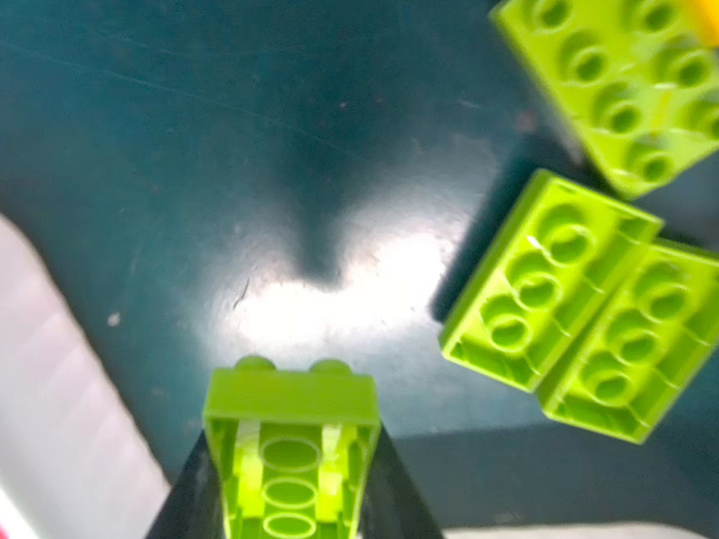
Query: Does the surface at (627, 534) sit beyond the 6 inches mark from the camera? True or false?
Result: True.
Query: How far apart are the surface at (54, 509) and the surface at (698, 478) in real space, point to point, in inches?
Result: 9.3 inches.
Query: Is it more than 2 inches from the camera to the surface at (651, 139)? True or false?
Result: True.
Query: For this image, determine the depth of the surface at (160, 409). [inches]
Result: 7.0 inches.
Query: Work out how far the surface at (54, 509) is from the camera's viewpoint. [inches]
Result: 4.9 inches.
